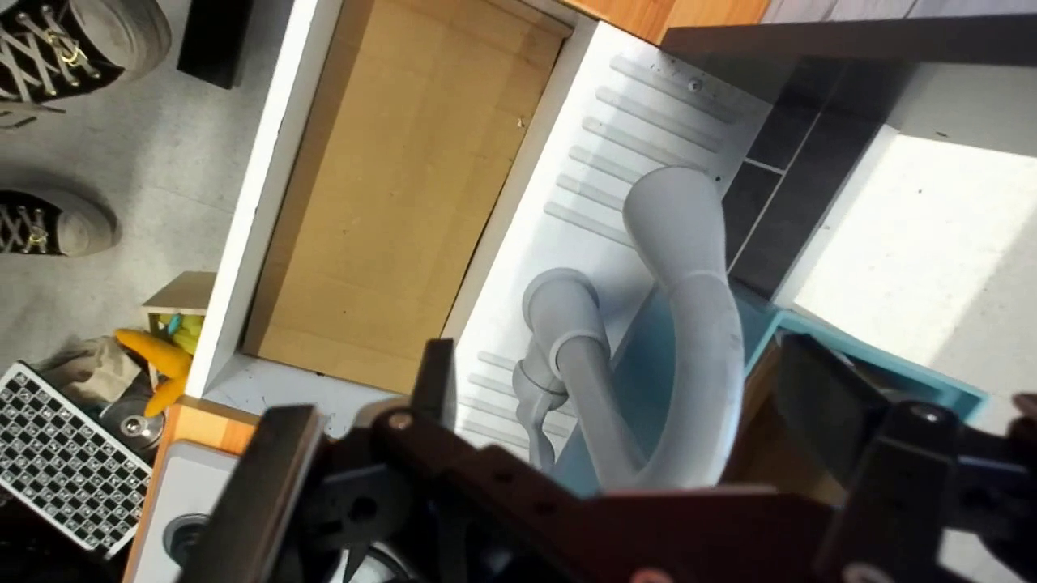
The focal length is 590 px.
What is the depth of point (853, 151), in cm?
26.7
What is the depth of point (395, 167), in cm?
44.1
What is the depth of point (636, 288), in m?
0.387
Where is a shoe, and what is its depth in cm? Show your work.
Pixel: (52, 223)
Endpoints: (56, 255), (57, 190)
Size in pixels = sqrt((57 - 56)**2 + (255 - 190)**2) = 65 px
Actual size ~ 9.3 cm
Distance = focal length * actual size / size in pixels = 590 * 9.3 / 65 = 84.4 cm
